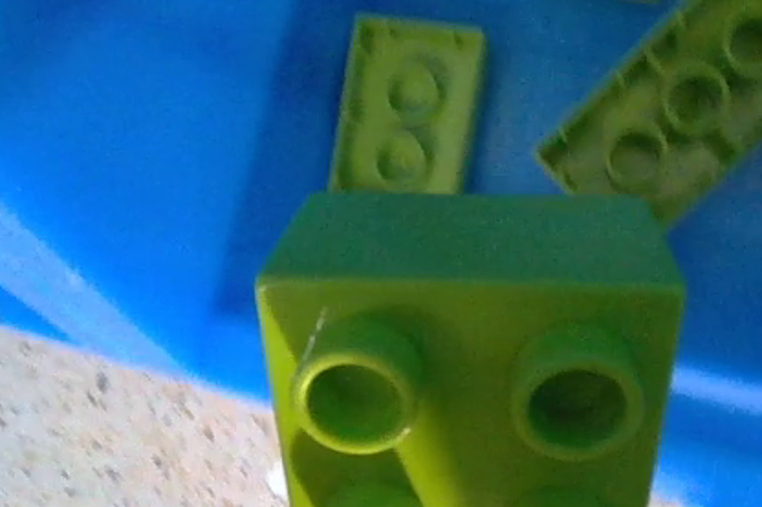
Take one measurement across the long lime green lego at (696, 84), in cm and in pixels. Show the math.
Real size ~ 3.1 cm
Edges: (650, 37), (756, 145)
Apparent size = sqrt((756 - 650)**2 + (145 - 37)**2) = 151 px
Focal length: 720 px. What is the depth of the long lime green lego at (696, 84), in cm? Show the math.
Distance from the camera = focal length * real size / apparent size = 720 * 3.1 / 151 = 14.8 cm
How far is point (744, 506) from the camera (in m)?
0.122
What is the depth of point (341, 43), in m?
0.167
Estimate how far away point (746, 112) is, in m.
0.146
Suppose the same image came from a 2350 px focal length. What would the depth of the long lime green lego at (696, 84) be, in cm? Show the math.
Distance from the camera = focal length * real size / apparent size = 2350 * 3.1 / 151 = 48.2 cm
